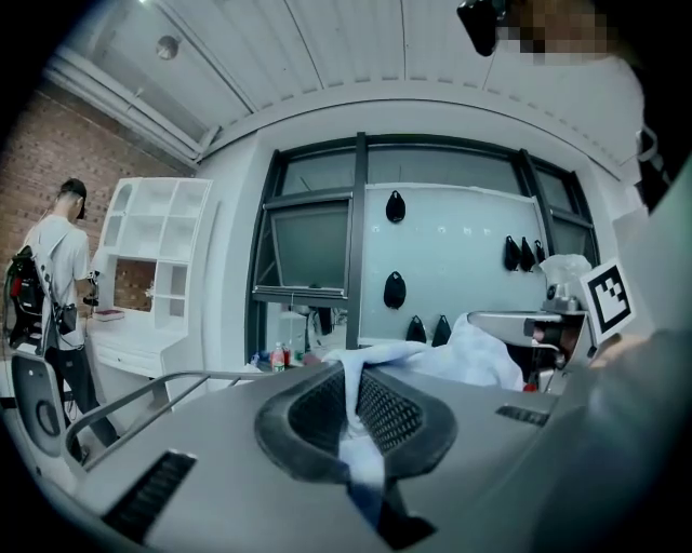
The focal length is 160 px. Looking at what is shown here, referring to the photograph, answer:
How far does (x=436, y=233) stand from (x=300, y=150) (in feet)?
5.18

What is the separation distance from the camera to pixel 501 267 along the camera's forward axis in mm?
977

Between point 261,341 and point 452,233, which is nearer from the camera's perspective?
point 452,233

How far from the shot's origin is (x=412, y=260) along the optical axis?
1.12 metres

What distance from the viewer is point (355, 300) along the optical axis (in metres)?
1.08

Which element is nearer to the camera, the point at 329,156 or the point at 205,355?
the point at 205,355

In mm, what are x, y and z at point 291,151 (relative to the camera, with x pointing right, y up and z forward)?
(-634, 1356, 1438)

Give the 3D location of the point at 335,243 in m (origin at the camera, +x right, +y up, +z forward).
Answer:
(-0.125, 0.290, 1.338)

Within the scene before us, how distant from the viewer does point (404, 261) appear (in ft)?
3.73

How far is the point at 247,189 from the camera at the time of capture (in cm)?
116.5

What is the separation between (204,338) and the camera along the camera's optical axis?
1.01 m

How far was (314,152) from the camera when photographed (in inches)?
56.99

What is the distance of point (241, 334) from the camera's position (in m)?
1.18

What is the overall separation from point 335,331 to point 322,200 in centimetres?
107.3

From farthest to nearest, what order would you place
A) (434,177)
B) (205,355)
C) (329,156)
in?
1. (329,156)
2. (434,177)
3. (205,355)

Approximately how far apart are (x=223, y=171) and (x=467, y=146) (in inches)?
94.26

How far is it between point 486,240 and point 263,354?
2.10m

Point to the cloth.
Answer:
(356, 427)
